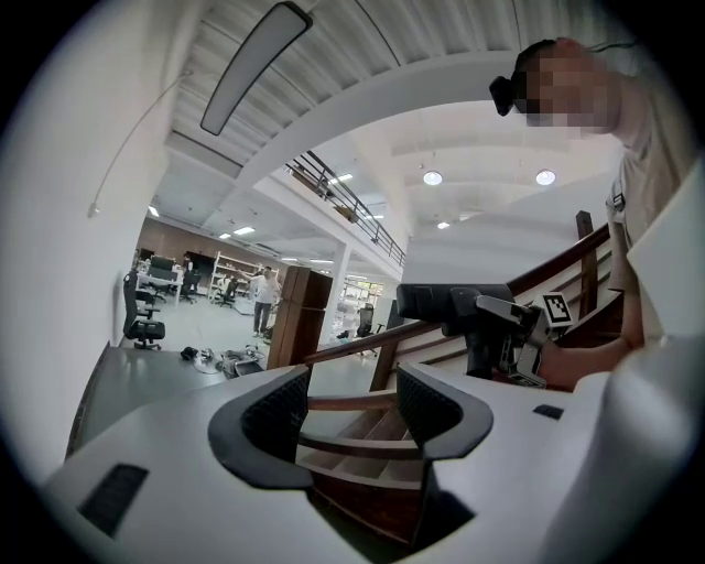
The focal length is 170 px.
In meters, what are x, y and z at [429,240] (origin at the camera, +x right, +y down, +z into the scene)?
(0.947, -0.540, 1.929)

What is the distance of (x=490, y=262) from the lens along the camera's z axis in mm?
1481

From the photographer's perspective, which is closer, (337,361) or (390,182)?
(337,361)

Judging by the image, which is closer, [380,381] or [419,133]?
[380,381]

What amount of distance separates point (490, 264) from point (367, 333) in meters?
2.985

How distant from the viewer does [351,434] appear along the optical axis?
1065 millimetres

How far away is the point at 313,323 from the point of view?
0.704m

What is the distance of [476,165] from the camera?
374.5 centimetres

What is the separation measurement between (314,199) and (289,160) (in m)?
1.393

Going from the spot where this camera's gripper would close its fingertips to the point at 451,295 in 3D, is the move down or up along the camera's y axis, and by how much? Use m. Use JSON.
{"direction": "up", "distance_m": 0.033}

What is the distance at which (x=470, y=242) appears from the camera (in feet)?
5.401

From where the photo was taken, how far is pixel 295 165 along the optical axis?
8.771 feet

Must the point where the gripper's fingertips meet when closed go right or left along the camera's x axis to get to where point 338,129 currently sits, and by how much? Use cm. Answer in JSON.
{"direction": "left", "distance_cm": 11.5}

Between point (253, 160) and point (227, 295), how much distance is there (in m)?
5.202

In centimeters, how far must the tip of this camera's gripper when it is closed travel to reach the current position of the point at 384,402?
45.1

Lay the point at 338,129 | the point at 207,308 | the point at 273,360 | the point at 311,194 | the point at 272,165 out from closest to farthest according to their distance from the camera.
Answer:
1. the point at 273,360
2. the point at 338,129
3. the point at 272,165
4. the point at 311,194
5. the point at 207,308

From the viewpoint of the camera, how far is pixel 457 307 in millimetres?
250

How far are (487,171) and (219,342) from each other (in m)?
8.202

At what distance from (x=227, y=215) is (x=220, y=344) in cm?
324.5

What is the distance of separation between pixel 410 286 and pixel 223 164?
2833mm

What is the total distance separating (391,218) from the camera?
18.939 feet

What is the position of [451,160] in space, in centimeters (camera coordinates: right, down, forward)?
(299.6, -378.0, 395.8)

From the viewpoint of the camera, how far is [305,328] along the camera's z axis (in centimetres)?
67.1

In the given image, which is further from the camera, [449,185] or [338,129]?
[449,185]

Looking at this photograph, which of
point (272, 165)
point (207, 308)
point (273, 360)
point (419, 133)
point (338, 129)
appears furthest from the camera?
point (207, 308)

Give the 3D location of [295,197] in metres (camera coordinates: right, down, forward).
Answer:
(-0.953, -1.454, 2.542)

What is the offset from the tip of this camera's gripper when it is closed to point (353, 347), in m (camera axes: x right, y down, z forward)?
(-0.007, 0.151, 0.407)
